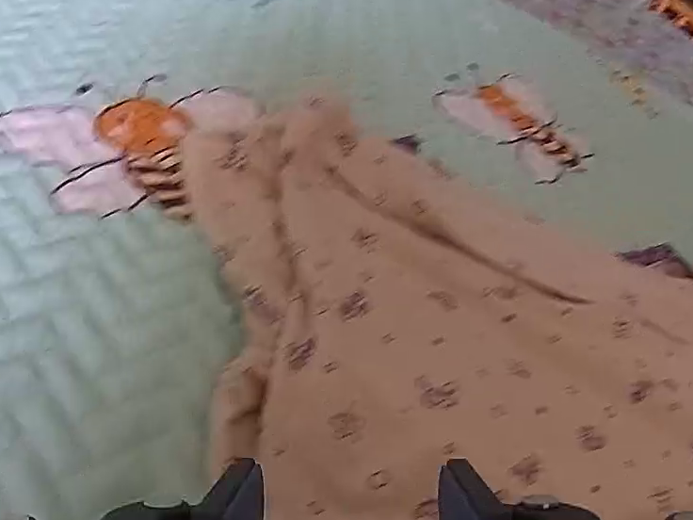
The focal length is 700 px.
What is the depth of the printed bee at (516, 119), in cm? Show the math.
Physical size ≈ 11.2 cm
Opposite edges: (473, 87), (582, 169)
Apparent size = √((582 − 473)² + (169 − 87)²) = 136 px
Distance = focal length × physical size ÷ apparent size = 700 × 11.2 ÷ 136 = 57.6 cm
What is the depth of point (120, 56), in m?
0.364
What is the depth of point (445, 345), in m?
0.295
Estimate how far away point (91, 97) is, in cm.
32.7
